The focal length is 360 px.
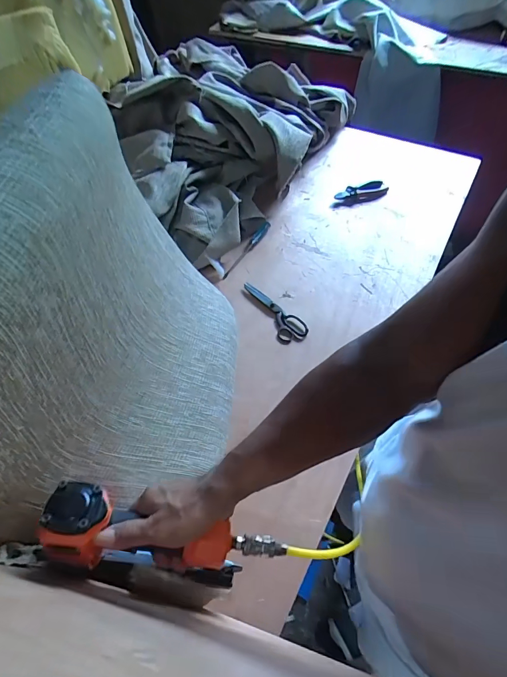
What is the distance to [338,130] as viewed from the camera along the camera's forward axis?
119.4 centimetres

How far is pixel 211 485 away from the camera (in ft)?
1.22

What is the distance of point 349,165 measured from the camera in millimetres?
1050

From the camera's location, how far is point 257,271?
0.86 m

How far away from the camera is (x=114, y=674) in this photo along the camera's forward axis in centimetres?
20.1

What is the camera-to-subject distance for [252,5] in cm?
157.5

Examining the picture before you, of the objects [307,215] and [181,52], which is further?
[181,52]

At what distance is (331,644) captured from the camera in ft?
3.23

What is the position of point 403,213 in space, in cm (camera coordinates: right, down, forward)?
(40.3, -33.5, 96.6)

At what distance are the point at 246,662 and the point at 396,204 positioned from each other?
3.332 ft

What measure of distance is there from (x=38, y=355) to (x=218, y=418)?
1.000 ft

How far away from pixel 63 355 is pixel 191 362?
0.759 ft

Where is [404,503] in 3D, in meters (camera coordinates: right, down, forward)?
(0.142, 0.155, 0.339)

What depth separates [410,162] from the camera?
1049 mm

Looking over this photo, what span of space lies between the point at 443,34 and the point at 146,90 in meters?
1.17

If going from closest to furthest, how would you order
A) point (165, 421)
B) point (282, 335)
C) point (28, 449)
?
point (28, 449) < point (165, 421) < point (282, 335)

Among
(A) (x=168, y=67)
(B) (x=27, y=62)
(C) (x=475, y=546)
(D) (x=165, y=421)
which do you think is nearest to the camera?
(C) (x=475, y=546)

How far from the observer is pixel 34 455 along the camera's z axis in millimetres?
373

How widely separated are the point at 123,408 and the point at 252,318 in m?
0.37

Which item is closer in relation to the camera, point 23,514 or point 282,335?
point 23,514

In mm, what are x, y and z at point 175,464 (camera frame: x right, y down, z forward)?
(-111, 179, 511)

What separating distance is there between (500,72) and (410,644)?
1635 millimetres

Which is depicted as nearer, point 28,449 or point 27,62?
point 28,449
